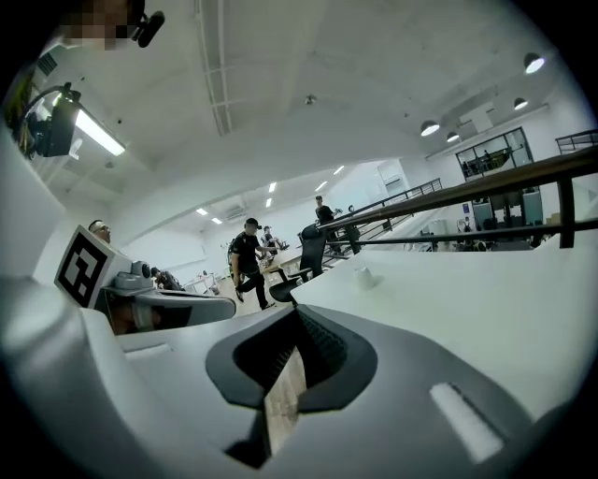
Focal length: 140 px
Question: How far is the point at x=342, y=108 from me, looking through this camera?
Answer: 2.68 m.

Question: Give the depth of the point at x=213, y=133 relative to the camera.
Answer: 2.12 m.

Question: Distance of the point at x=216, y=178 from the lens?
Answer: 2.26 m.

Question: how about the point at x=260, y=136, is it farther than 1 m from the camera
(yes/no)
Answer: Yes.

